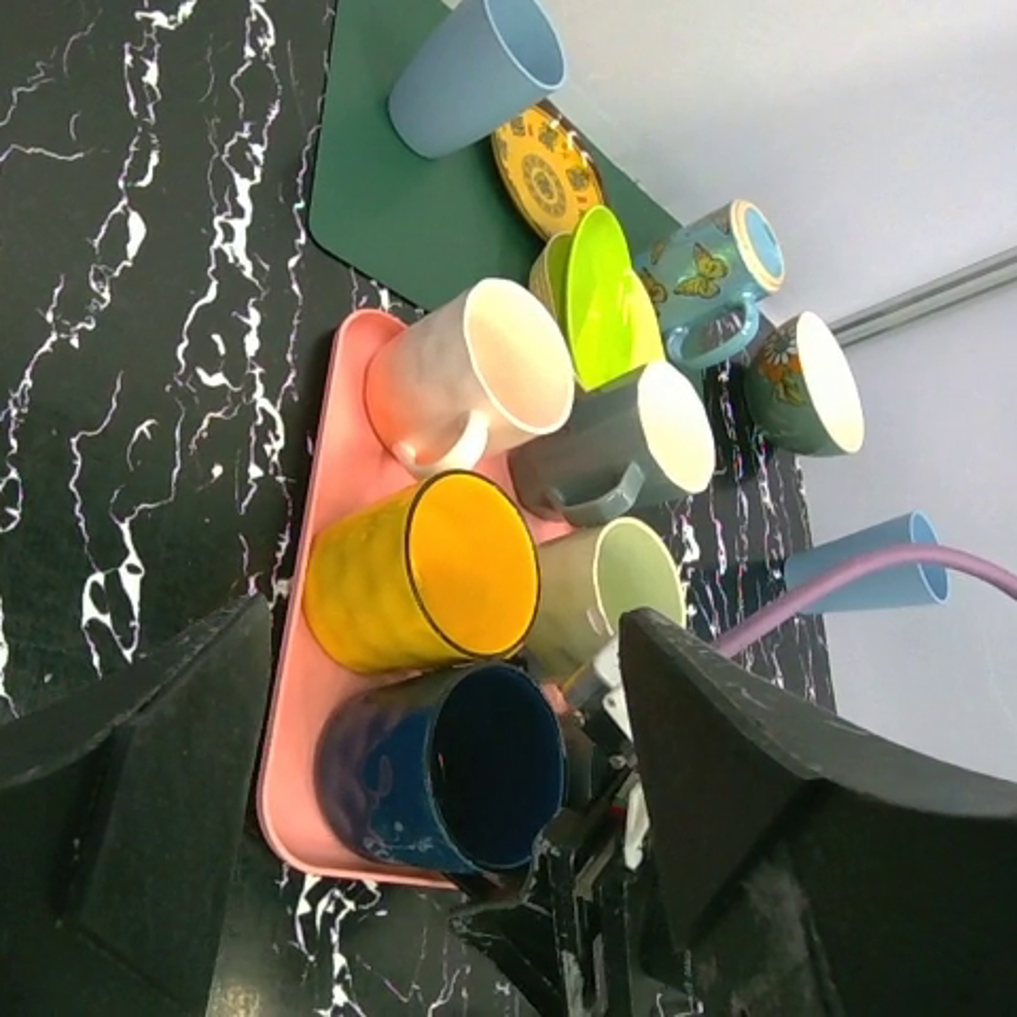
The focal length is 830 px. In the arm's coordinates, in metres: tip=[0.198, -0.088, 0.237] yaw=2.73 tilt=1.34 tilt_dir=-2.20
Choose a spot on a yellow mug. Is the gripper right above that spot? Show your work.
Yellow mug: at (422, 604)
Spot straight below the gripper: (21, 734)
Error right in the picture: about 0.120 m
Error up in the picture: about 0.058 m
Picture right, in the arm's axes = (cos(yaw), sin(yaw)) = (cos(2.73), sin(2.73)) = (-0.916, 0.400)
Picture up, in the arm's axes = (-sin(yaw), cos(yaw)) = (-0.400, -0.916)
Move = error right * picture right + error up * picture up = 0.120 * (-0.916, 0.400) + 0.058 * (-0.400, -0.916) = (-0.133, -0.005) m
Goal = tip + move = (0.198, -0.088) + (-0.133, -0.005) = (0.065, -0.093) m
Distance to move = sqrt((-0.133)^2 + (-0.005)^2) = 0.133 m
Lined up (within 0.02 m)? 0.133 >= 0.02, so no
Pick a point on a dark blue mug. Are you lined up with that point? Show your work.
Dark blue mug: at (479, 751)
Spot straight below the gripper: (21, 734)
Error right in the picture: about 0.197 m
Error up in the picture: about 0.009 m (measured in the arm's xy plane; from this camera angle, the point appears below the landing spot)
Picture right, in the arm's axes = (cos(yaw), sin(yaw)) = (cos(2.73), sin(2.73)) = (-0.916, 0.400)
Picture up, in the arm's axes = (-sin(yaw), cos(yaw)) = (-0.400, -0.916)
Move = error right * picture right + error up * picture up = 0.197 * (-0.916, 0.400) + 0.009 * (-0.400, -0.916) = (-0.184, 0.071) m
Goal = tip + move = (0.198, -0.088) + (-0.184, 0.071) = (0.014, -0.017) m
Distance to move = sqrt((-0.184)^2 + 0.071^2) = 0.197 m
Lined up (within 0.02 m)? 0.197 >= 0.02, so no
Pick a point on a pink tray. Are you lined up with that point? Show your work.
Pink tray: at (357, 471)
Spot straight below the gripper: (21, 734)
Error right in the picture: about 0.142 m
Error up in the picture: about 0.155 m
Picture right, in the arm's axes = (cos(yaw), sin(yaw)) = (cos(2.73), sin(2.73)) = (-0.916, 0.400)
Picture up, in the arm's axes = (-sin(yaw), cos(yaw)) = (-0.400, -0.916)
Move = error right * picture right + error up * picture up = 0.142 * (-0.916, 0.400) + 0.155 * (-0.400, -0.916) = (-0.192, -0.085) m
Goal = tip + move = (0.198, -0.088) + (-0.192, -0.085) = (0.006, -0.173) m
Distance to move = sqrt((-0.192)^2 + (-0.085)^2) = 0.210 m
Lined up (within 0.02 m)? 0.210 >= 0.02, so no
